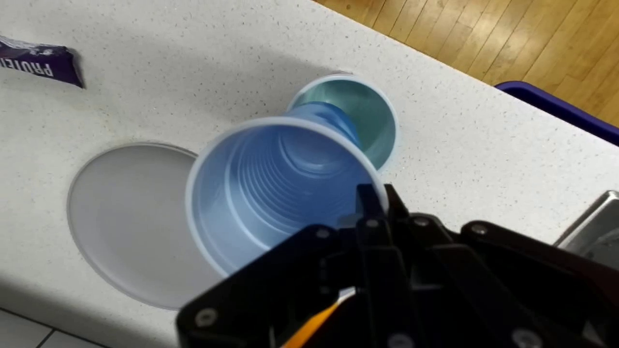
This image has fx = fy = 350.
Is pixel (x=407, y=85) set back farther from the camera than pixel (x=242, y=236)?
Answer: Yes
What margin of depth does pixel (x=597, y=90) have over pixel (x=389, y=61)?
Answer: 0.712 metres
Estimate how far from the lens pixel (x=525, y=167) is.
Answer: 0.407 metres
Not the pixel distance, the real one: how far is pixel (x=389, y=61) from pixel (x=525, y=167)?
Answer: 0.200 metres
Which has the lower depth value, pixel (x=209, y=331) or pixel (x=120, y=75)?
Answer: Pixel (x=209, y=331)
